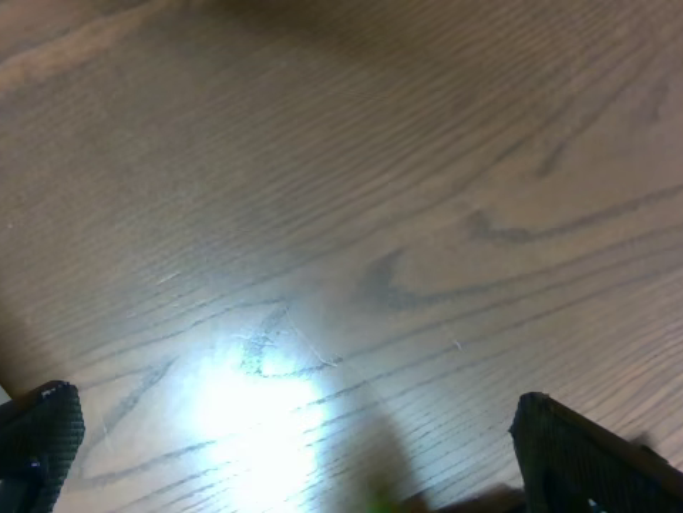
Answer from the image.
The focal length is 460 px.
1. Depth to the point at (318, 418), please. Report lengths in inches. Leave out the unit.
12.1
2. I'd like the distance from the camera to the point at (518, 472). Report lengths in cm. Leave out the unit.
33.9
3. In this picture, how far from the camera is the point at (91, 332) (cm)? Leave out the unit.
27.4
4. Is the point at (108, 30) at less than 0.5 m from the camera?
yes
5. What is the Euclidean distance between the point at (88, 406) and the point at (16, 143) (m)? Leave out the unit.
0.169
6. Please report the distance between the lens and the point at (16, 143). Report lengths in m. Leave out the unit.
0.248
